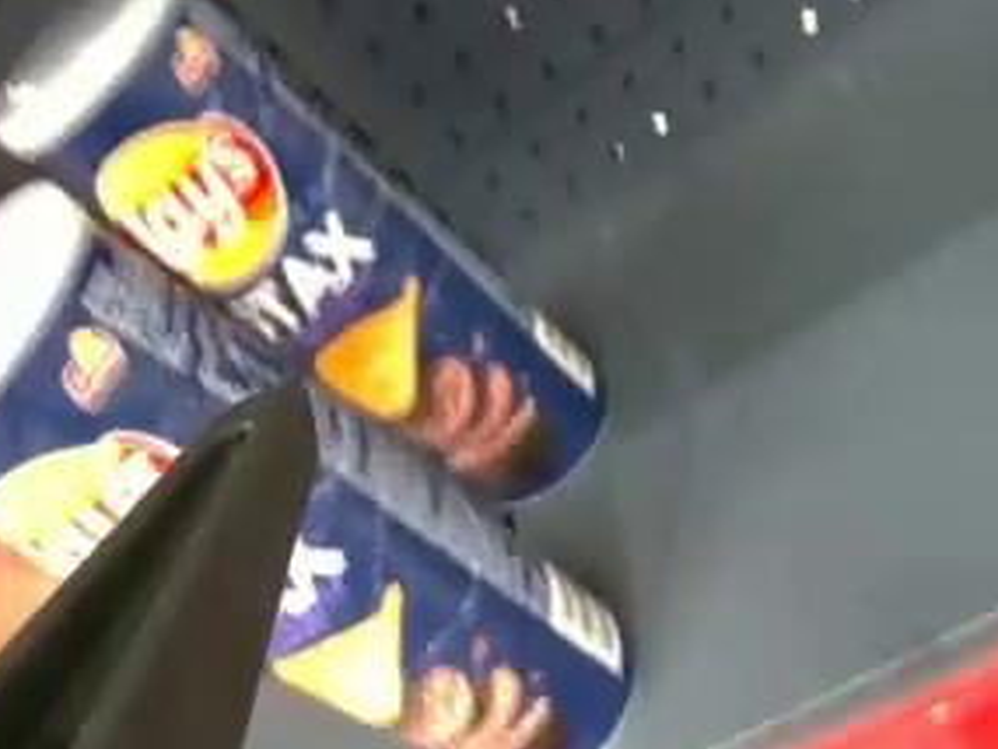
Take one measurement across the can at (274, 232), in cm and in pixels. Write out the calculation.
Physical span ~ 21.4 cm
Opposite edges: (57, 21), (542, 492)
Span in the image = sqrt((542 - 57)**2 + (492 - 21)**2) = 676 px
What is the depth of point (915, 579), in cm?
32.8
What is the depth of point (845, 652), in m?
0.328
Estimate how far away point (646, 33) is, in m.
0.487
